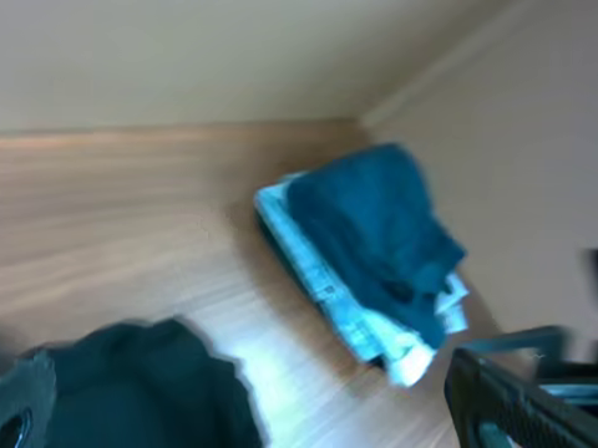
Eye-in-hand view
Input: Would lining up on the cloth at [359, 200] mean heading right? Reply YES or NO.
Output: YES
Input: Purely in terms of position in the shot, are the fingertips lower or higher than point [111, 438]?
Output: higher
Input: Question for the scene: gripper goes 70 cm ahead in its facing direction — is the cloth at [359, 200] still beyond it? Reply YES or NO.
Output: NO
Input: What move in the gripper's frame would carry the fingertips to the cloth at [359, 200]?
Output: 12.5 cm to the right / 11.4 cm down / 37.4 cm forward
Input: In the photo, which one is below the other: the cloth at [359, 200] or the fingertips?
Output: the fingertips
